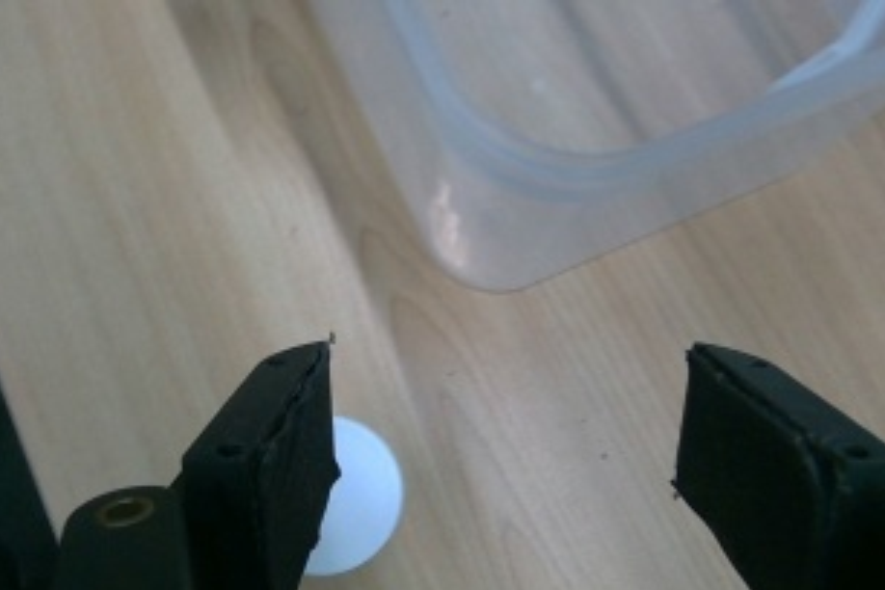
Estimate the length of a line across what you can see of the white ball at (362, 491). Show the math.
Real size: about 3.5 cm
Endpoints: (347, 571), (374, 432)
Size in the image = sqrt((374 - 347)^2 + (571 - 432)^2) = 142 px
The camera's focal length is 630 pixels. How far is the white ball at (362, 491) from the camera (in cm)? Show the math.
Depth = focal length * real size / size in the image = 630 * 3.5 / 142 = 15.5 cm
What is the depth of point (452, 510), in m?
0.214
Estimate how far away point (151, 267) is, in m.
0.221
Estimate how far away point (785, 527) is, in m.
0.075
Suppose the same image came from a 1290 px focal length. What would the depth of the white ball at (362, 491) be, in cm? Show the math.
Depth = focal length * real size / size in the image = 1290 * 3.5 / 142 = 31.8 cm
